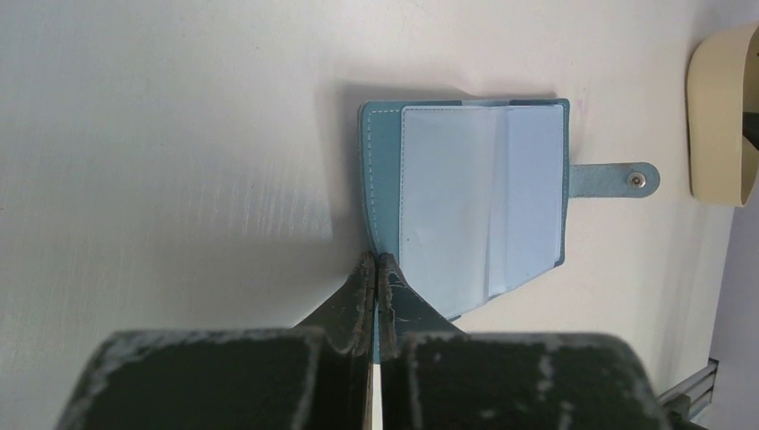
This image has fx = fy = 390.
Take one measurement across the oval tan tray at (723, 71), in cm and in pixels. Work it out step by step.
Real size ≈ 17.6 cm
Edge pixels: (723, 31), (723, 203)
Size in the image = 203 - 31 = 172 px
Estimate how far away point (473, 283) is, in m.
0.190
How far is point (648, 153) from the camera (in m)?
0.341
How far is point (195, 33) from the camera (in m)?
0.107
